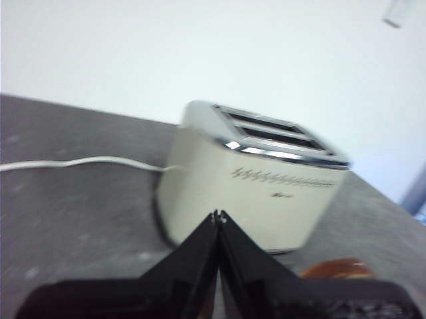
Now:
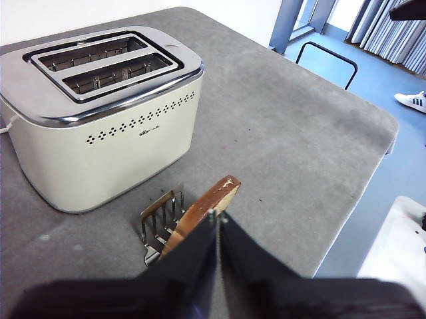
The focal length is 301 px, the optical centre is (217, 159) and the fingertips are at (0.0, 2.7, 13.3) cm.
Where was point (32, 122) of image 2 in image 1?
[203, 139]
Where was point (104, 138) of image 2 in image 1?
[246, 179]
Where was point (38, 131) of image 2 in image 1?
[203, 147]
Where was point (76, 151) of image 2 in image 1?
[220, 178]
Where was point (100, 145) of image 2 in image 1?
[240, 184]
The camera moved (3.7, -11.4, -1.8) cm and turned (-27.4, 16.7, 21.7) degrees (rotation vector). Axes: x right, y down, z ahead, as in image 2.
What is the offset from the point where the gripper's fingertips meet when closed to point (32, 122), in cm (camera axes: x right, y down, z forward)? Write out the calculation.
Match in image 1: (203, 139)
Lens distortion: small
Without the rotation = (203, 139) rotated by (27.4, -16.7, -21.7) degrees = (62, 1)
Shift in y = 1 - 122 = -121 px
Pixels from centre = 1 - 159 = -158 px
Depth = (focal length * move down - pixels from centre * move ahead) / shift = (301 * (-11.4) - (-158) * (-1.8)) / (-121) = (-3431.4 - 284.4) / (-121) = -3715.8 / (-121) = 30.7 cm
Right of the camera ≈ -18.7 cm
Down from the camera ≈ -3.8 cm
Offset = (right, down, depth) - fingertips = (-18.7, -3.8, 30.7) - (0.0, 2.7, 13.3) = (-18.7, -6.5, 17.4) cm
Between the fingers? no
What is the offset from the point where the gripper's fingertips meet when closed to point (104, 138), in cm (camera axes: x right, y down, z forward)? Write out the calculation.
Match in image 1: (246, 179)
Lens distortion: small
Without the rotation = (246, 179) rotated by (27.4, -16.7, -21.7) degrees = (133, 33)
Shift in y = 33 - 138 = -105 px
Pixels from centre = 33 - 159 = -126 px
Depth = (focal length * move down - pixels from centre * move ahead) / shift = (301 * (-11.4) - (-126) * (-1.8)) / (-105) = (-3431.4 - 226.8) / (-105) = -3658.2 / (-105) = 34.8 cm
Right of the camera = (x - centre x) * depth / focal length = (104 - 217) * 34.8 / 301 = -13.1 cm
Down from the camera = (y - centre y) * depth / focal length = (138 - 159) * 34.8 / 301 = -2.4 cm
Offset = (right, down, depth) - fingertips = (-13.1, -2.4, 34.8) - (0.0, 2.7, 13.3) = (-13.1, -5.1, 21.5) cm
Between the fingers? no
